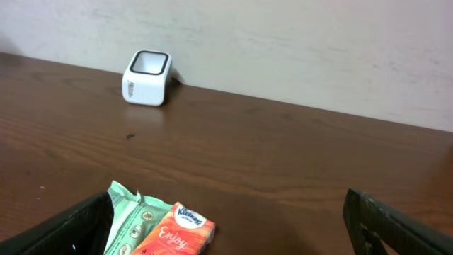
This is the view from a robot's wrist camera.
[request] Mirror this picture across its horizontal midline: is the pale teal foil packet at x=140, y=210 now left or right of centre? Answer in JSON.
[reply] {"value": "left"}
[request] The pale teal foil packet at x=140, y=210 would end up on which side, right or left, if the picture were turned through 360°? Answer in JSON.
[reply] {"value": "left"}
